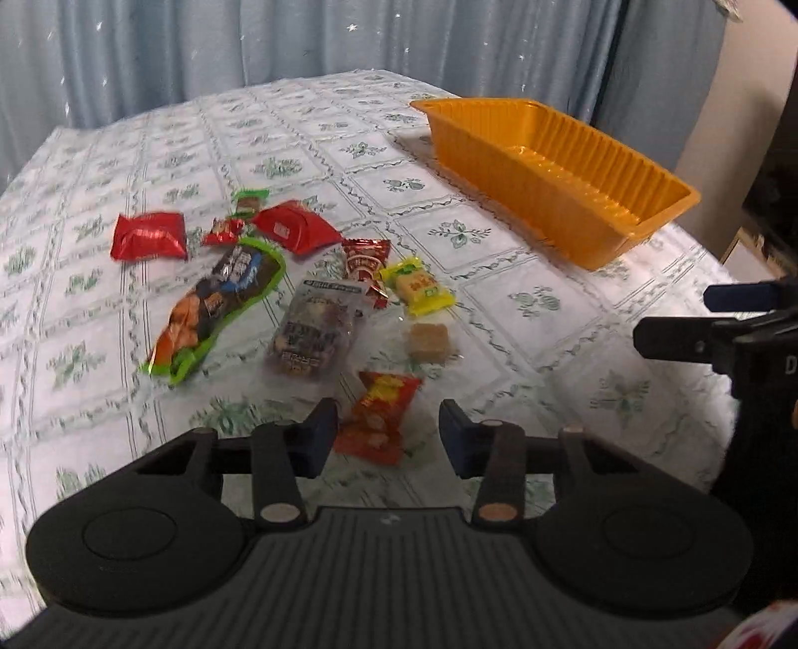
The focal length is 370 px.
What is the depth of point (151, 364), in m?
0.175
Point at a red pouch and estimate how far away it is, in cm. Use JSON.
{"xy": [145, 235], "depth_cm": 23.2}
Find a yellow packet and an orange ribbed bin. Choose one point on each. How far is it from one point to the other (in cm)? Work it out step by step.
Yellow packet: pixel (414, 285), depth ≈ 23.3 cm
Orange ribbed bin: pixel (555, 194), depth ≈ 25.2 cm
Gap in the image plane ≈ 13.2 cm
Depth gap = 25.2 − 23.3 = 1.9 cm
Distance = √(gap in the image plane² + depth gap²) = √(13.2² + 1.9²) = 13.3 cm
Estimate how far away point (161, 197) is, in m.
0.307
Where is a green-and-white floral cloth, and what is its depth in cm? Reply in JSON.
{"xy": [541, 330], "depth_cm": 22.8}
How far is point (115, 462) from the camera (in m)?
0.144
